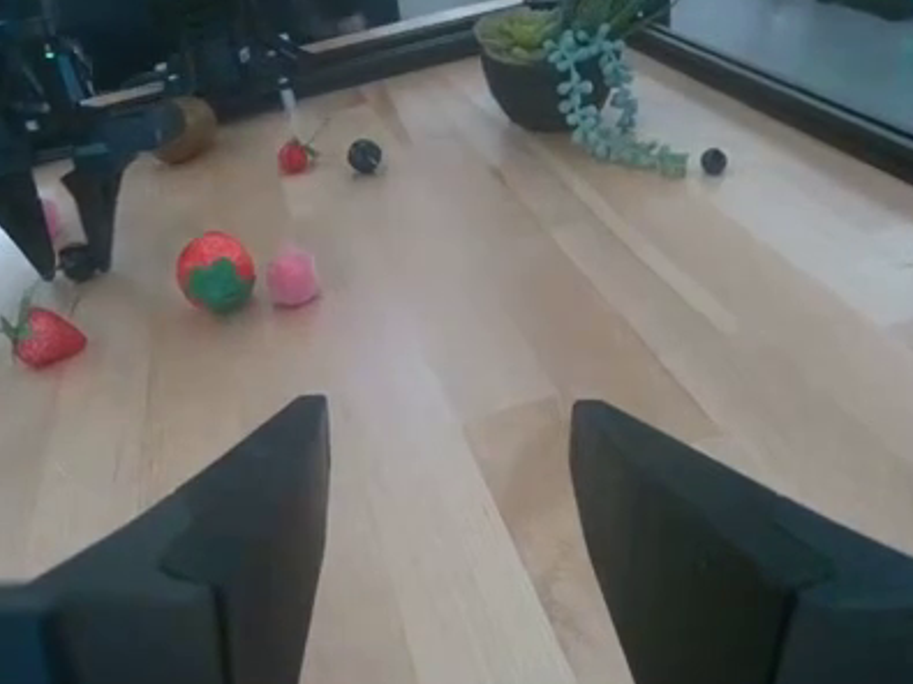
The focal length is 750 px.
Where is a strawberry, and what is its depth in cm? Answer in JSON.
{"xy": [47, 340], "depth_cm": 40.0}
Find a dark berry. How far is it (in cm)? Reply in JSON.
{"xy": [366, 155], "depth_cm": 53.0}
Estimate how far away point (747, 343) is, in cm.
32.1
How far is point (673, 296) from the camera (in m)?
0.356
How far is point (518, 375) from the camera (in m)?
0.331
